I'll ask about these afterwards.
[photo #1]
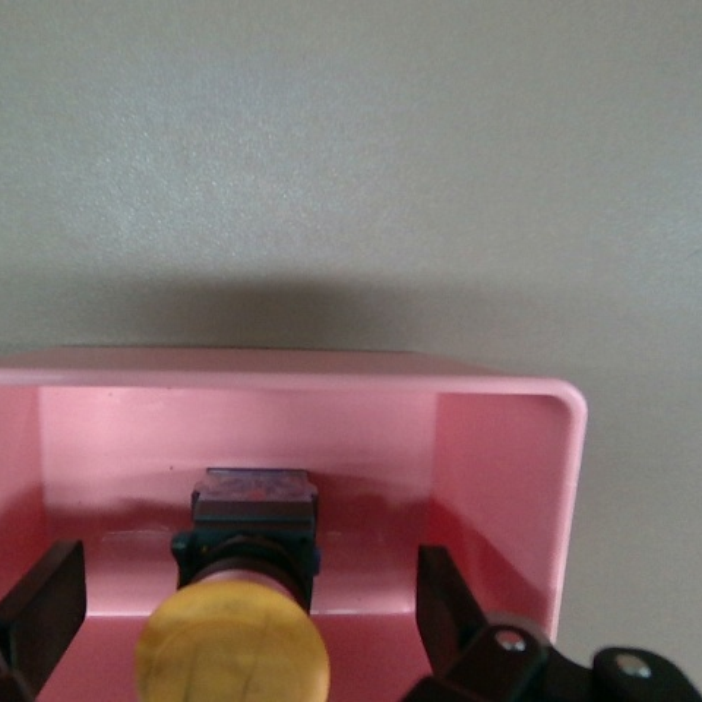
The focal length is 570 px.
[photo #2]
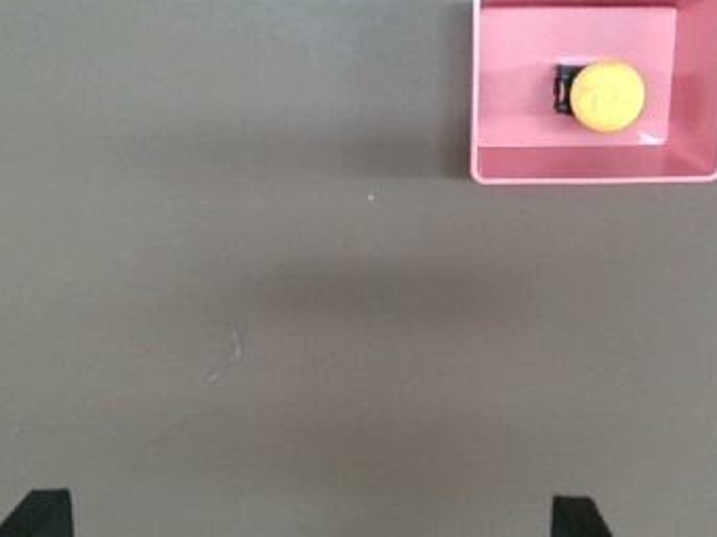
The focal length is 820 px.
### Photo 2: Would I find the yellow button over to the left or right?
right

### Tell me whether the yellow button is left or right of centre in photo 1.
left

